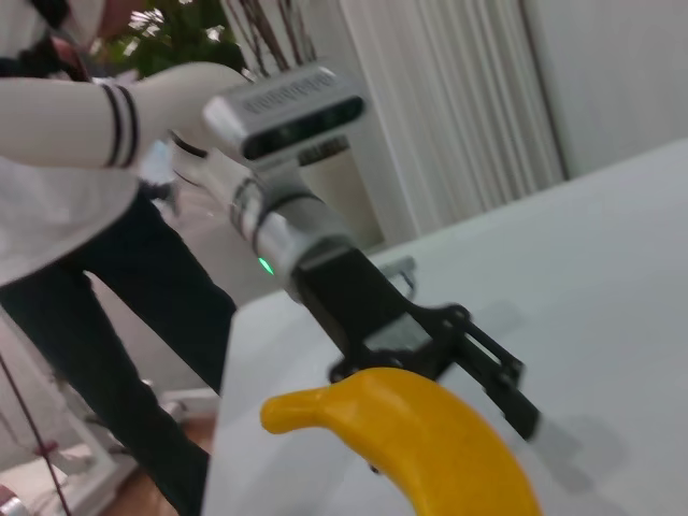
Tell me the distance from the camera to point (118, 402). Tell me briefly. Its depth is about 49.7 inches.
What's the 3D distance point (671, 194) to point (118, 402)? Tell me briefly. Looks like 41.0 inches.
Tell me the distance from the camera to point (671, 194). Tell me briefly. Point (671, 194) sits about 24.3 inches away.
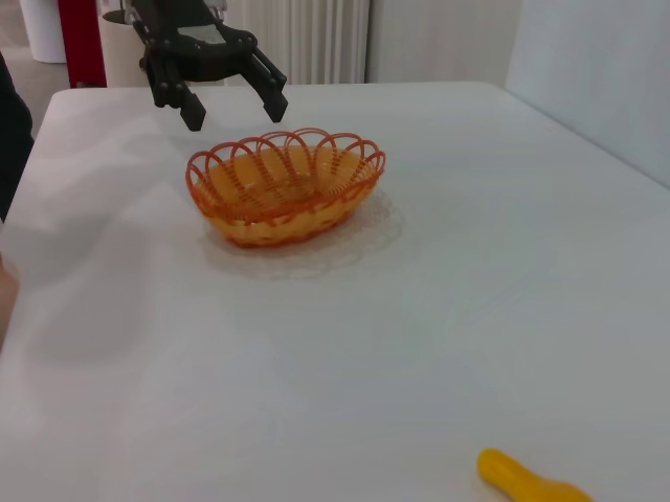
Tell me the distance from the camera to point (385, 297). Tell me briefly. Its depth is about 16.3 inches.
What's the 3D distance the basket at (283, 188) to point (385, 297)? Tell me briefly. Looks like 6.8 inches.
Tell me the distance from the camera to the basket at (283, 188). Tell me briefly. The basket at (283, 188) sits about 21.4 inches away.
